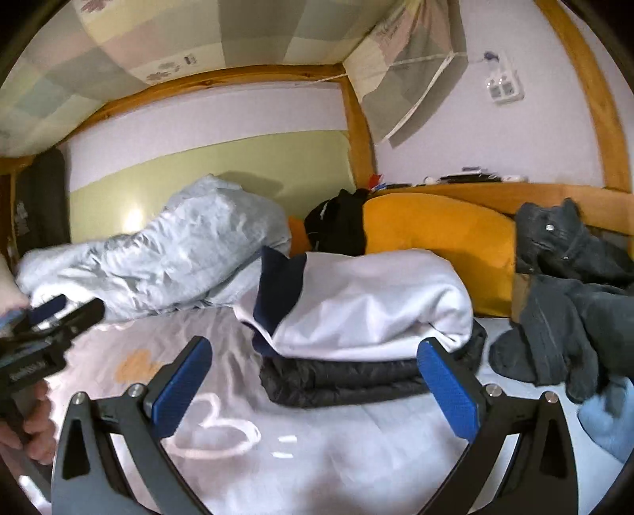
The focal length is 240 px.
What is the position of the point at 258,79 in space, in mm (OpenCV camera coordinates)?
(-256, -858, 837)

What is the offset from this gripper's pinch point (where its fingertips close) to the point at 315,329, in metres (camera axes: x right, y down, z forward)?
(0.000, 0.030, 0.130)

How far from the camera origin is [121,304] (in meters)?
0.532

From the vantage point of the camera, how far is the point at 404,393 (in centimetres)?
24.3

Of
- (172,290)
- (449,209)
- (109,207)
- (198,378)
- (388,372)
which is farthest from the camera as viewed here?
(109,207)

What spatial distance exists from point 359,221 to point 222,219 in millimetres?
416

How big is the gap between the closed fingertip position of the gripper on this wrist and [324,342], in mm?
133

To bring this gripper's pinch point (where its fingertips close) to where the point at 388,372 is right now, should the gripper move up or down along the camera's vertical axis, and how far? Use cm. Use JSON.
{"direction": "down", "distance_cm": 7.9}

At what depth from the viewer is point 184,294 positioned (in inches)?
22.67

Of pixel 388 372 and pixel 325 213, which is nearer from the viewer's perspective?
pixel 388 372

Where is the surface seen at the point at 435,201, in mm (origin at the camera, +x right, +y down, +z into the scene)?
(276, -153, 495)

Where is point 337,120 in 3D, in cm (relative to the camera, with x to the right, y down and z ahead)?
(10.8, -70.9, 101.4)

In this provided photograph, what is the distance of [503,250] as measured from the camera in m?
0.315

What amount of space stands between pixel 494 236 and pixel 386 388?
12.32 inches

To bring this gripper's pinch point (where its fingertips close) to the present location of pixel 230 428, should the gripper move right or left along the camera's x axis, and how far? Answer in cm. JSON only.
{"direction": "left", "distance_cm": 10.3}

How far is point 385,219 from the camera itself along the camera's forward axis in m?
0.639

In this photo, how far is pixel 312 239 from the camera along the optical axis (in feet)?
2.794

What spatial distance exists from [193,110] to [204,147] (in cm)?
20.9

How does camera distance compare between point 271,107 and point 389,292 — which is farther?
point 271,107

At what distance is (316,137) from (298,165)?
168 mm

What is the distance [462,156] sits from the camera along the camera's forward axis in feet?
1.902

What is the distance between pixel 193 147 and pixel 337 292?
958 mm

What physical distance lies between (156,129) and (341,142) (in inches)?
34.49

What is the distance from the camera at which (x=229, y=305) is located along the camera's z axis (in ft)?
2.016

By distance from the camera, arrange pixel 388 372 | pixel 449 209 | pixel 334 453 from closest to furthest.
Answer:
pixel 334 453 < pixel 388 372 < pixel 449 209

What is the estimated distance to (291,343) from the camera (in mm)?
252
